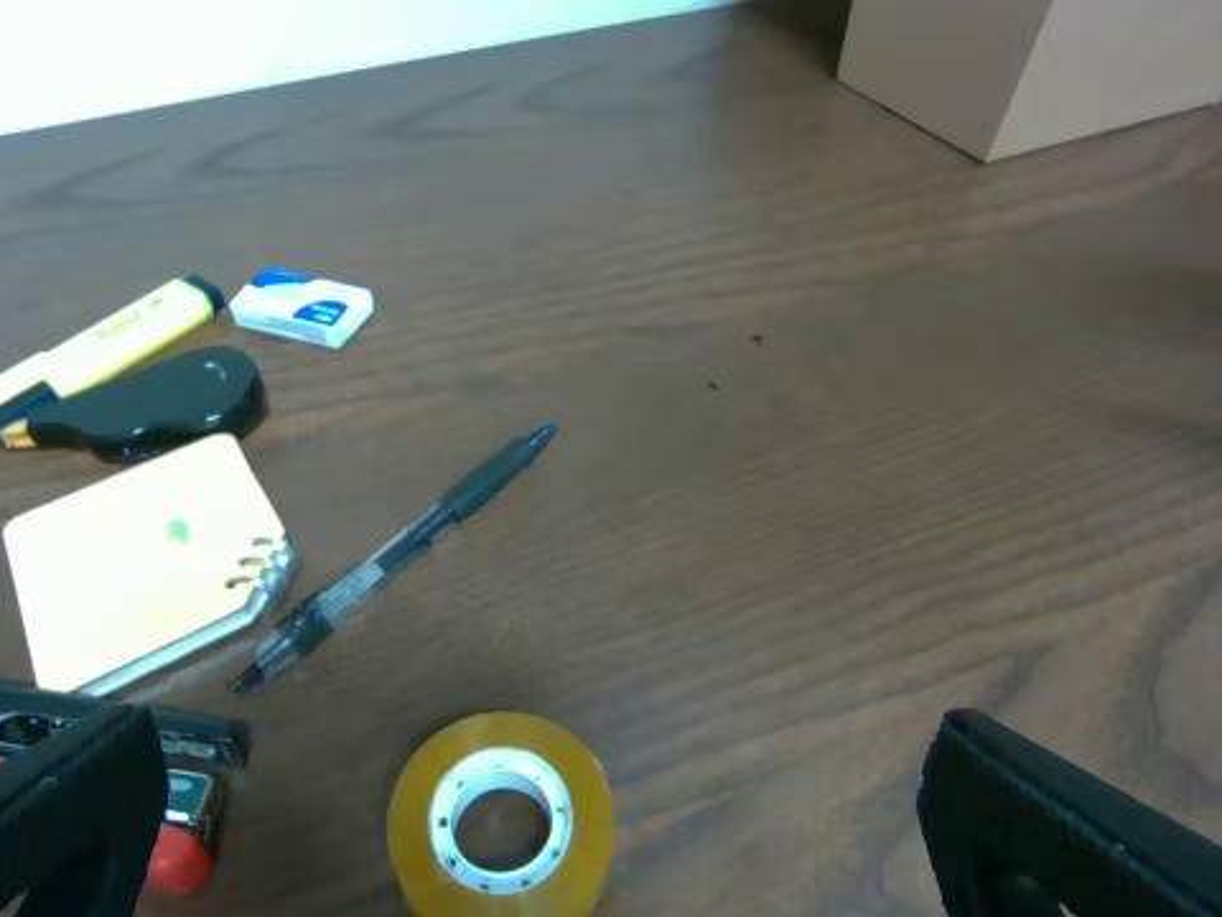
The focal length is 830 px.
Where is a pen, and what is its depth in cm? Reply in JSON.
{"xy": [322, 610], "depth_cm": 25.9}
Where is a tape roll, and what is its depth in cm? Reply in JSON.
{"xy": [492, 752], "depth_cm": 21.4}
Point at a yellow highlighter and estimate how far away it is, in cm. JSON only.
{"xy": [67, 368], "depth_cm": 33.1}
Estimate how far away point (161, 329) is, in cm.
35.3
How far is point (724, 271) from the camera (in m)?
0.393
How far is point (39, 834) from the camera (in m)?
0.074
